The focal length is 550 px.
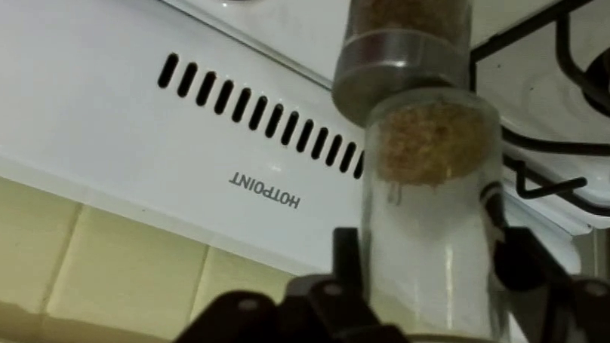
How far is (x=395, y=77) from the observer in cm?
17.1

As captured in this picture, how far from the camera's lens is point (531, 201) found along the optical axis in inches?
16.83

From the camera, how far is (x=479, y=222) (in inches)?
6.01

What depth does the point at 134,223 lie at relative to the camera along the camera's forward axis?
13.28 inches

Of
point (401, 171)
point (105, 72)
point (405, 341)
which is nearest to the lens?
point (405, 341)

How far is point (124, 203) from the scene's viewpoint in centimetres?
29.5

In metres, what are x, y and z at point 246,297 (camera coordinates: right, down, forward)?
(-0.012, 0.027, 0.117)

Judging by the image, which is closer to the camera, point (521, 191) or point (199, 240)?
point (199, 240)

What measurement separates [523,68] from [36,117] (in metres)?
0.252

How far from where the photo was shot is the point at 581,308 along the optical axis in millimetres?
112

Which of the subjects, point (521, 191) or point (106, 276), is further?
point (521, 191)

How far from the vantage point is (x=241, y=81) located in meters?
0.311

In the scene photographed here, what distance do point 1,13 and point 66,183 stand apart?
0.082 meters

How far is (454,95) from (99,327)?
0.797 ft

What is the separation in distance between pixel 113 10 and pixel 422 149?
0.620 ft

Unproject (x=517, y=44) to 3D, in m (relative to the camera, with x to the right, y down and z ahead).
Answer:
(0.111, -0.066, 0.288)

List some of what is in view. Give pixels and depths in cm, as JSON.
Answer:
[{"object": "jar", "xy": [425, 229], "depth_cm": 15.2}]

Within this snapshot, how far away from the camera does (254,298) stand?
0.118 metres
